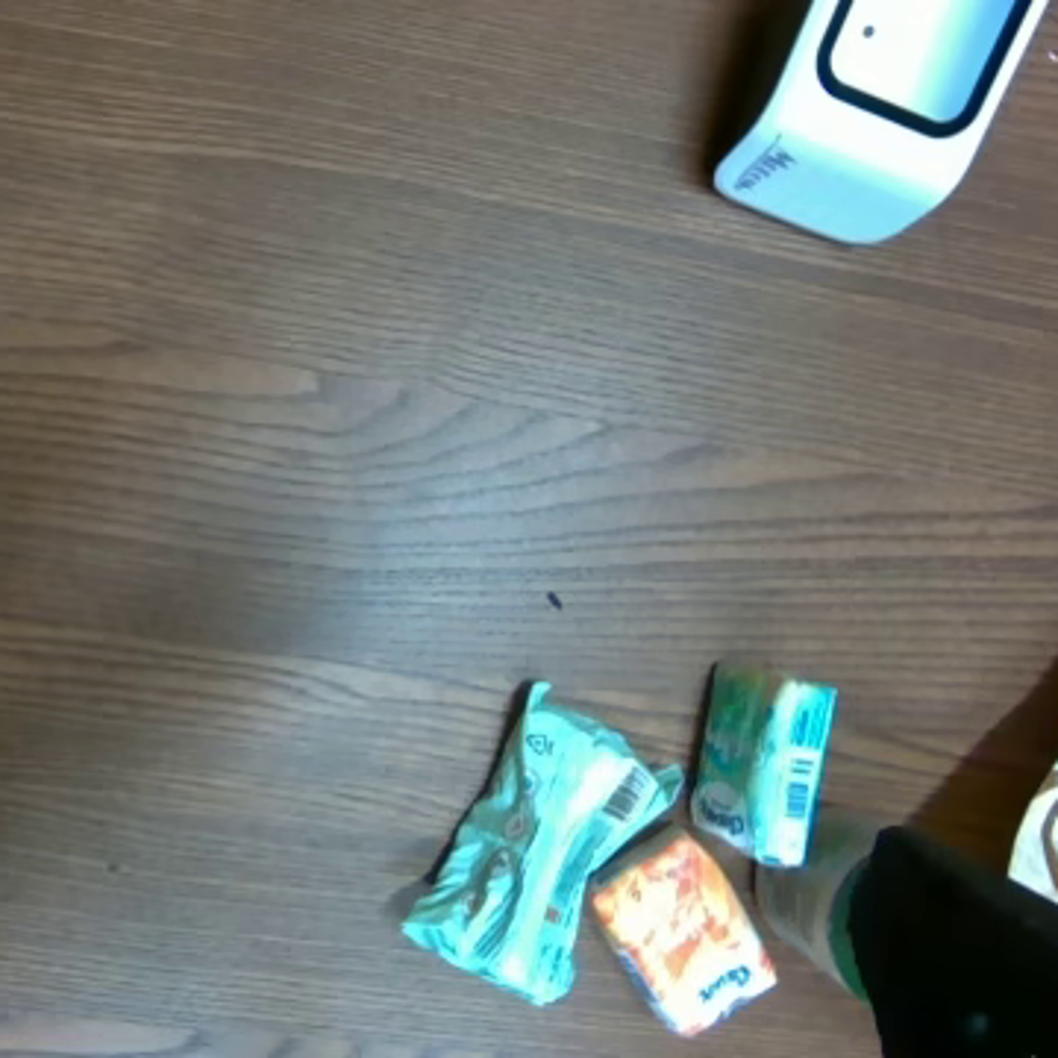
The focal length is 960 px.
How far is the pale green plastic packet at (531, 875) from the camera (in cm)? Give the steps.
Actual span ≈ 11.2 cm
Opposite edges: (478, 974), (610, 731)
Span in the image = √((610 - 478)² + (974 - 731)²) = 277 px
Depth = focal length · actual span / span in the image = 960 · 11.2 / 277 = 38.8 cm
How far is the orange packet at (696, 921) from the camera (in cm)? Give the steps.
Actual span ≈ 5.5 cm
Opposite edges: (629, 968), (736, 895)
Span in the image = √((736 - 629)² + (968 - 895)²) = 130 px
Depth = focal length · actual span / span in the image = 960 · 5.5 / 130 = 40.6 cm
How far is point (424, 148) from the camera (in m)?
0.420
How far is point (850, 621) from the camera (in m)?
0.444
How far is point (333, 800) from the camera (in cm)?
41.2
